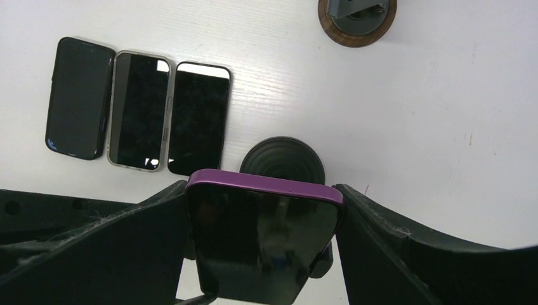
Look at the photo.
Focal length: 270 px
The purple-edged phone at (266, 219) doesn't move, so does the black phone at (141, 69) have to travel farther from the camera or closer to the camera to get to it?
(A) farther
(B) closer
B
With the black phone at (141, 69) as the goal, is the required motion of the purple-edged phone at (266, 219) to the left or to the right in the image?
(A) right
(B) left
B
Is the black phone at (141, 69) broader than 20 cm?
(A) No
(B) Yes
A
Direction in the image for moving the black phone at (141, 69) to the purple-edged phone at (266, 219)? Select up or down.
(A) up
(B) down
B
